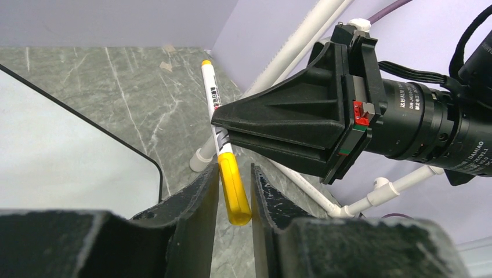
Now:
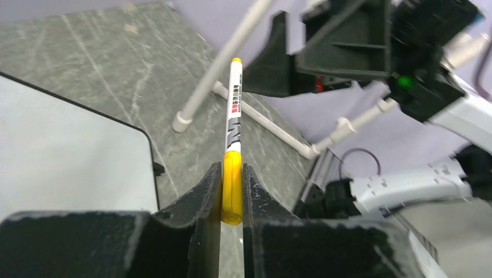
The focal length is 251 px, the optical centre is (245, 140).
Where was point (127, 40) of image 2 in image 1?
[161, 76]
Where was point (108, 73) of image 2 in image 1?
[134, 103]
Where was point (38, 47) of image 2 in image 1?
[74, 70]
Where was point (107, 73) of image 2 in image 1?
[133, 102]
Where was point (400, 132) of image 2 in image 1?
[452, 202]
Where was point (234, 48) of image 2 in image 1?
[268, 80]
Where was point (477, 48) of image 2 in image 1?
out of view
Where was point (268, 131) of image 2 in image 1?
[294, 184]
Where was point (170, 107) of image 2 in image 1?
[191, 144]
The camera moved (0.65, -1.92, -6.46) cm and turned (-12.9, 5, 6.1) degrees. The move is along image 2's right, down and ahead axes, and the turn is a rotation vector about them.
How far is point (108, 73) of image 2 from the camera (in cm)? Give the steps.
In image 1: (134, 103)
Lens distortion: small
Without the rotation = (134, 103) rotated by (12.9, -5, -6.1) degrees = (92, 54)
Parallax in y = 54 − 73 = -19 px
Pixels from centre = 54 − 140 = -86 px
Depth = (focal length × move down − pixels from centre × move ahead) ÷ parallax = (251 × (-1.92) − (-86) × (-6.46)) ÷ (-19) = (-481.92 − 555.56) ÷ (-19) = -1037.48 ÷ (-19) = 54.6 cm
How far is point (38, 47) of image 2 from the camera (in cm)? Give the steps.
In image 1: (74, 70)
Lens distortion: small
Without the rotation = (74, 70) rotated by (12.9, -5, -6.1) degrees = (11, 20)
Parallax in x = 11 − 38 = -27 px
Pixels from centre = 11 − 245 = -234 px
Depth = (focal length × move right − pixels from centre × move ahead) ÷ parallax = (251 × 0.65 − (-234) × (-6.46)) ÷ (-27) = (163.15 − 1511.64) ÷ (-27) = -1348.49 ÷ (-27) = 49.9 cm
